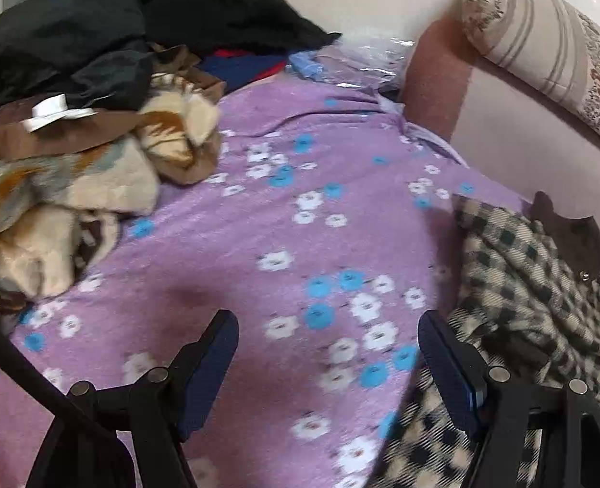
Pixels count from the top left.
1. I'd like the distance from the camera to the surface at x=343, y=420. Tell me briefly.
Looks like 0.17 meters.
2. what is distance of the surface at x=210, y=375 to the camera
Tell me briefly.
Its depth is about 0.08 meters.
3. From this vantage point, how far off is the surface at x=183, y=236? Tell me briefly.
I'd say 0.24 meters.
